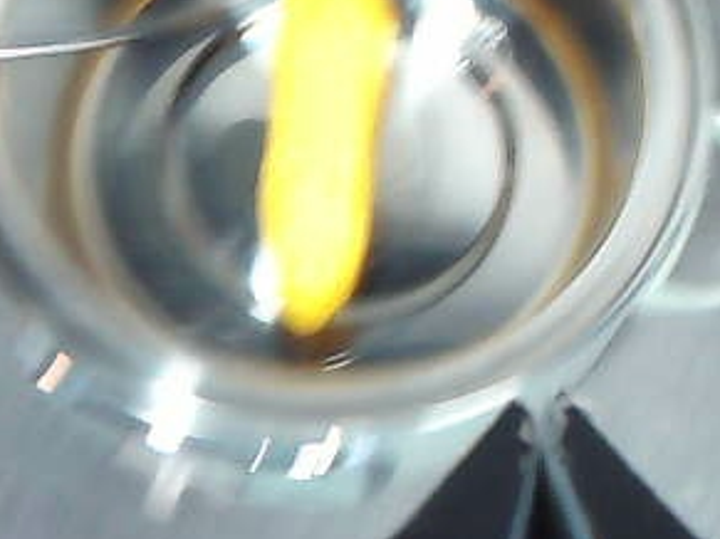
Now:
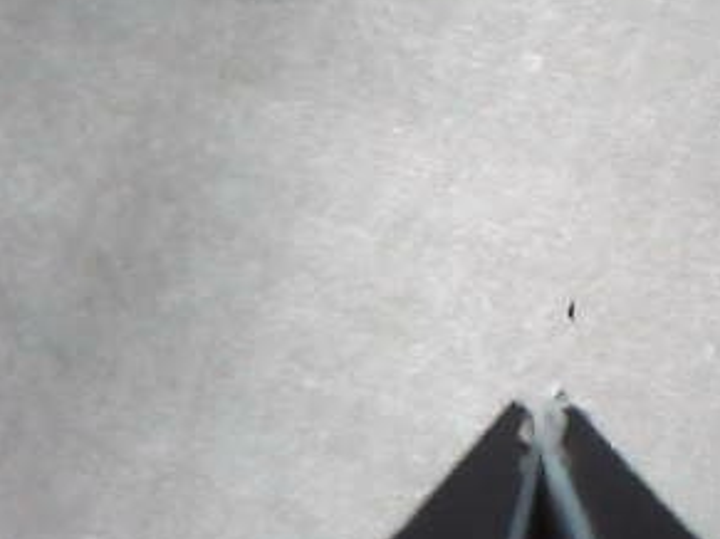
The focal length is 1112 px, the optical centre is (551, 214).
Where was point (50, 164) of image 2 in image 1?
out of view
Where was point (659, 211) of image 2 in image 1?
out of view
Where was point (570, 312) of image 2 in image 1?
out of view
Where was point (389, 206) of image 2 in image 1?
out of view
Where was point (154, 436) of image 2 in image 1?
out of view
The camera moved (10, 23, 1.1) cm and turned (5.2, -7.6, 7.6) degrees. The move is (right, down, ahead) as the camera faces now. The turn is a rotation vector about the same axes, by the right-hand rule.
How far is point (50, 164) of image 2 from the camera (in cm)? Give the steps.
Match in image 1: out of view, so can't triangulate
Estimated depth ≈ 39.7 cm
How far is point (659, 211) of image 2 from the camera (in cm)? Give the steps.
Match in image 1: out of view, so can't triangulate
Estimated depth ≈ 38.1 cm
